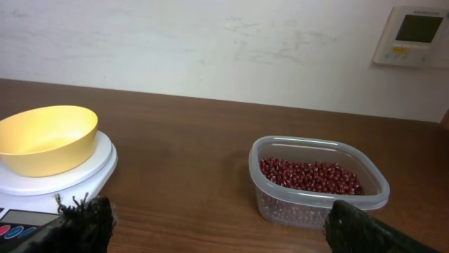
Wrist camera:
Query: How far does the camera sit from the pale-yellow bowl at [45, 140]?
A: 0.332 metres B: 0.694 metres
Result: A
Query: Which direction, left or right, aligns the end effector with the white scale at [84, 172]?
A: right B: left
Result: B
Query: How much lateral travel brings the tool tip in line with the pale-yellow bowl?
A: 0.262 metres to the left B: 0.262 metres to the right
Result: A
Query: Distance from the jaw tips to the white scale along the approach axis?
A: 0.169 metres B: 0.083 metres
Result: A
